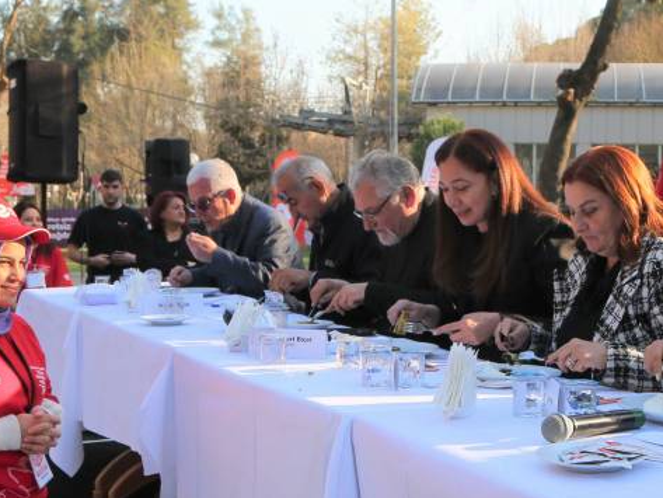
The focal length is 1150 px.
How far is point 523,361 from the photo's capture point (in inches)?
134

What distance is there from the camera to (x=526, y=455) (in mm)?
2237

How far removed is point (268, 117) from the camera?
124ft

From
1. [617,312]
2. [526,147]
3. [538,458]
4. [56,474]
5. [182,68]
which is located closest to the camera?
[538,458]

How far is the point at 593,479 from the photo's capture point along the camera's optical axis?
2033mm

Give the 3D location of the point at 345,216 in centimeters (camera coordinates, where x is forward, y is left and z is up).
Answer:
(558, -7, 15)

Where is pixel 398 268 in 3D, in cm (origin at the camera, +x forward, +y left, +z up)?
(479, -28, -8)

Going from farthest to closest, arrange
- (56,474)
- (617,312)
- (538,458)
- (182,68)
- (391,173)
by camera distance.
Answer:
(182,68) → (56,474) → (391,173) → (617,312) → (538,458)

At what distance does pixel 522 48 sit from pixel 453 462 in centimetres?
4252

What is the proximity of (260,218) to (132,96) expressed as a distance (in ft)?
109

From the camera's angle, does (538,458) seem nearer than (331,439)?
Yes

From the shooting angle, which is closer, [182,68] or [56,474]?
[56,474]

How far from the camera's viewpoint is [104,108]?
39.1m

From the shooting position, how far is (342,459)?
2647mm

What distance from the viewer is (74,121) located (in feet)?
34.0

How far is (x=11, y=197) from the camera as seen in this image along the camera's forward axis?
2.80 m

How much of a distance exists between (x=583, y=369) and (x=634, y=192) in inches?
21.1

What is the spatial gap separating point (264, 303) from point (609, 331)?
5.13 feet

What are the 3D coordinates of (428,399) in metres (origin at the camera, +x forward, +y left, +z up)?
(2.90, -0.25, -0.38)

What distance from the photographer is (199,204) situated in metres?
6.28

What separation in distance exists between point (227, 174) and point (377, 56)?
37691 mm

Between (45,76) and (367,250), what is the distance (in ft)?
18.5
